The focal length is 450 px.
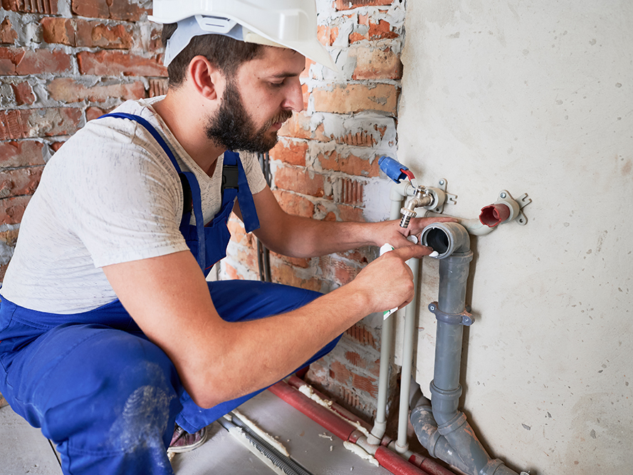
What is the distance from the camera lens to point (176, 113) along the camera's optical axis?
95cm

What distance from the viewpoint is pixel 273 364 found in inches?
31.4

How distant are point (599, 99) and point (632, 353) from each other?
0.46 m

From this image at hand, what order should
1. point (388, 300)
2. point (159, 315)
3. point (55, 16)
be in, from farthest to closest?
1. point (55, 16)
2. point (388, 300)
3. point (159, 315)

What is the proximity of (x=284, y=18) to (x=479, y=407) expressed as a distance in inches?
38.0

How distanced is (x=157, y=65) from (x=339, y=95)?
0.71 m

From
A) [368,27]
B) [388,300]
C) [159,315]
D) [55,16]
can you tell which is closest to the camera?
[159,315]

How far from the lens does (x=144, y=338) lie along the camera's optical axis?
2.74ft

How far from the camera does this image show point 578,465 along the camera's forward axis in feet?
3.12

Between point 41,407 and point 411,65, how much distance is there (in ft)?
3.27

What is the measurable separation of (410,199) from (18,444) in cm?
125

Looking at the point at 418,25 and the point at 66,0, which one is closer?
the point at 418,25

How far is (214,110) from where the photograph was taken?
919 mm

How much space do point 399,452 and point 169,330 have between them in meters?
0.77

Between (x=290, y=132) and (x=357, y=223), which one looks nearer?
(x=357, y=223)

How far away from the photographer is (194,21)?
88 centimetres

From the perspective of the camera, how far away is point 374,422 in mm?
1324

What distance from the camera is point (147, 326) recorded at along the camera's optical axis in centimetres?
75

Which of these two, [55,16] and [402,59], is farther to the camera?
[55,16]

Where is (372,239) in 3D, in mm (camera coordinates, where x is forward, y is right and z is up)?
(1093, 134, -5)

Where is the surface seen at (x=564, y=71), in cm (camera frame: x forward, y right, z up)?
(79, 43, 29)

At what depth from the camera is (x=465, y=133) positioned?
0.95 meters

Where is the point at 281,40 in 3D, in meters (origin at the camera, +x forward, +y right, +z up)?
(0.85, -0.07, 0.37)
